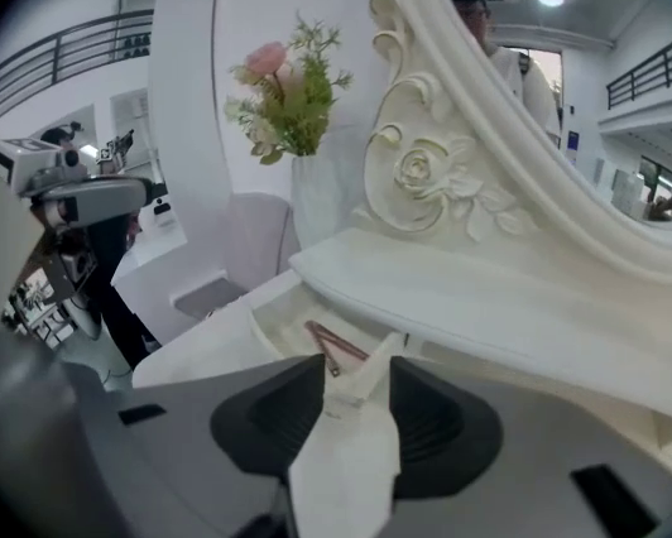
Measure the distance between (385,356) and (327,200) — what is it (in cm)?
23.2

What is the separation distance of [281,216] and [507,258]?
0.454 m

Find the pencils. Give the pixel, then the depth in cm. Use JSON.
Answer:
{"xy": [345, 345], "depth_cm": 22.6}

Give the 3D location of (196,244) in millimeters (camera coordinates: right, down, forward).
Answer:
(-581, -98, 703)

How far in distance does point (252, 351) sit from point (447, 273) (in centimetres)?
26.1

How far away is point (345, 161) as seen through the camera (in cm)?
29.4

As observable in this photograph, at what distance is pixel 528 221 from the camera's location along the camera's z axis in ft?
0.428

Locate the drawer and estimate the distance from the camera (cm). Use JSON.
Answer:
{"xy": [268, 313], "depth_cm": 21.8}

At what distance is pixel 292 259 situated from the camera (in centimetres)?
24.9

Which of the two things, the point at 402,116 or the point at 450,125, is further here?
the point at 402,116

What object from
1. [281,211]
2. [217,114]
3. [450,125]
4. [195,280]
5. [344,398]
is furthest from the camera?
[195,280]

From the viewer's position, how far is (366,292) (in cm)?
17.7

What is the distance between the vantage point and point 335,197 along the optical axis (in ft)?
0.964

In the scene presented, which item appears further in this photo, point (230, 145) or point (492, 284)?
point (230, 145)

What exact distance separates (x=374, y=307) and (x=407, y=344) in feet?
0.252

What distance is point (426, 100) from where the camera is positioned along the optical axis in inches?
5.53

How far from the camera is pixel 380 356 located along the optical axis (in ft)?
0.483

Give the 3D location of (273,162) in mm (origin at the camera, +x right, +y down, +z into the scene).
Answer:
(-96, -158, 258)

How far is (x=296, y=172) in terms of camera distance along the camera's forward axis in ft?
0.838
